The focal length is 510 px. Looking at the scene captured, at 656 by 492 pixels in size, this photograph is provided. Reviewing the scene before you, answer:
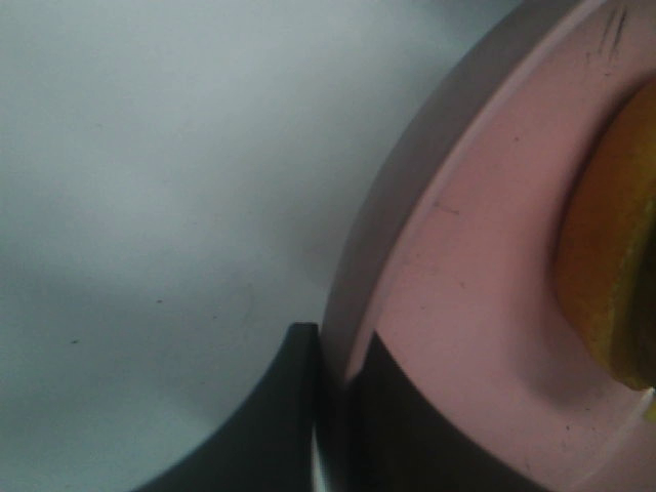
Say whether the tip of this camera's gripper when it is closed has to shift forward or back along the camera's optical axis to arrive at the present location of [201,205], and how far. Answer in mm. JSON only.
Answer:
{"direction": "forward", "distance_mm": 86}

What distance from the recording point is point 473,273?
123mm

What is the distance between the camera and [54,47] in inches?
6.62

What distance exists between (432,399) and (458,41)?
18.1 cm

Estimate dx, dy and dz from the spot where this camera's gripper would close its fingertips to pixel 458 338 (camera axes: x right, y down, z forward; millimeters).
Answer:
(32, -3, 6)

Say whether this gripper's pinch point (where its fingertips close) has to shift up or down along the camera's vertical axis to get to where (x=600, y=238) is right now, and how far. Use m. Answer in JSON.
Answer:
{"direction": "up", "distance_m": 0.028}

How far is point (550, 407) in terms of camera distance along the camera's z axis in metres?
0.148

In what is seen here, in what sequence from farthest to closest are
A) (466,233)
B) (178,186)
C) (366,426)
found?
(178,186) → (466,233) → (366,426)

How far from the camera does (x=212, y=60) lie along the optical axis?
19.3 centimetres

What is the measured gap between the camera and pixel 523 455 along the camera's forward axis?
0.148 meters

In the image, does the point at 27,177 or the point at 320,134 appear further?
the point at 320,134

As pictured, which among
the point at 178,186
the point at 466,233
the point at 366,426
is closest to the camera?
the point at 366,426

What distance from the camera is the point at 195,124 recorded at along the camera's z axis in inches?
7.75

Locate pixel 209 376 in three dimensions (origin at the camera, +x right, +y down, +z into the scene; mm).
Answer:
(-54, 68, 233)

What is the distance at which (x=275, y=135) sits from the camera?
214 mm

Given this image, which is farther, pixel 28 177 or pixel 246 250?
pixel 246 250

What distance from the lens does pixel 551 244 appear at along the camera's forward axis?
13.6 centimetres

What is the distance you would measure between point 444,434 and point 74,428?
0.188 metres

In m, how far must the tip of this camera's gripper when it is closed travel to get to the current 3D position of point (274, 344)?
0.130

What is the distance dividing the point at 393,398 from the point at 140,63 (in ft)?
0.496

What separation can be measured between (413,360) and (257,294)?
12.3 centimetres

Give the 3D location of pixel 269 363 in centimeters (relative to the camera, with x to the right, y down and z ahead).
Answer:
(-2.8, 6.6, 24.7)

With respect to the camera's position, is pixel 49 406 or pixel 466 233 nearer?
pixel 466 233

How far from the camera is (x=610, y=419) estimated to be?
15.9 cm

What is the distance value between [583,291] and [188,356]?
0.531 feet

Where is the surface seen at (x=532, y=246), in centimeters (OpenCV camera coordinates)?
(5.2, 0.5, 13.2)

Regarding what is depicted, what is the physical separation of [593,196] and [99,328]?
0.178 meters
